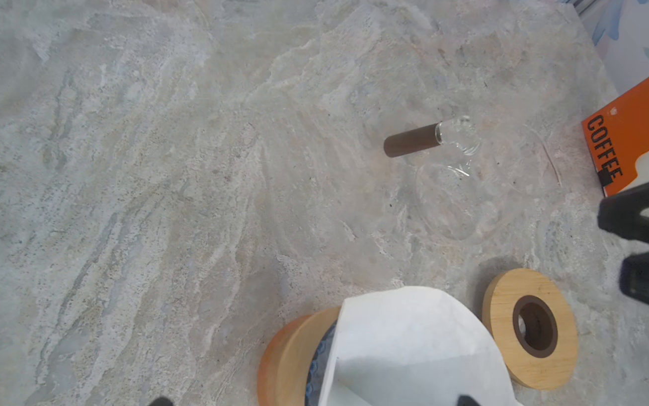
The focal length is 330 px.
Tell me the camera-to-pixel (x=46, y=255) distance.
Around 263 mm
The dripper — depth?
Around 196 mm
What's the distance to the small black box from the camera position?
Not visible
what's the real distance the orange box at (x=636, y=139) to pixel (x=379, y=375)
Around 517 mm
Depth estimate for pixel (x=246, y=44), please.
Around 398 mm
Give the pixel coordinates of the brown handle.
(x=412, y=144)
